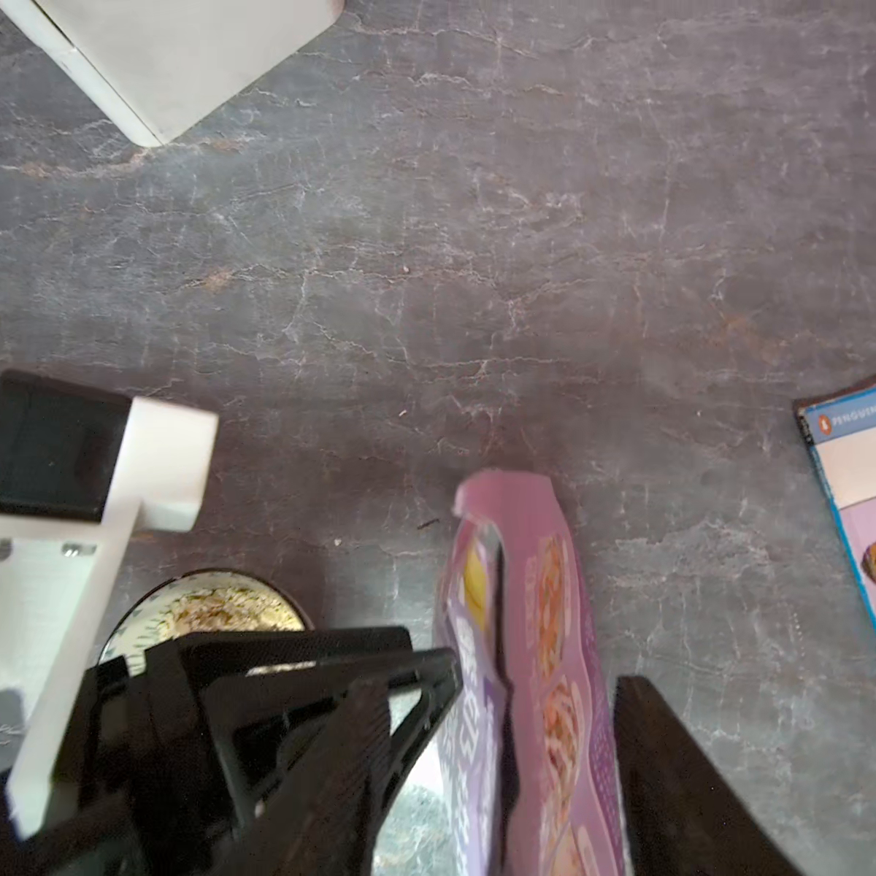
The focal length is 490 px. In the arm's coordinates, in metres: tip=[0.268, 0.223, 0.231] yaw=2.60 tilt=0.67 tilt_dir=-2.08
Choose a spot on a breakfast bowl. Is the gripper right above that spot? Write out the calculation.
Breakfast bowl: pixel (140, 611)
Spot straight below the gripper: (507, 591)
Offset right in the image ≈ -0.188 m
Offset up in the image ≈ -0.006 m
Image right, in the arm's axes = (cos(yaw), sin(yaw)) = (cos(2.60), sin(2.60)) = (-0.857, 0.516)
Image up, in the arm's axes = (-sin(yaw), cos(yaw)) = (-0.516, -0.857)
Move = offset right · image right + offset up · image up = -0.188 · (-0.857, 0.516) + (-0.006) · (-0.516, -0.857) = (0.164, -0.092) m
New position = tip + move = (0.268, 0.223) + (0.164, -0.092) = (0.432, 0.131) m
Distance to move = √(0.164² + (-0.092)²) = 0.188 m
Lined up (within 0.02 m)? 0.188 ≥ 0.02, so no
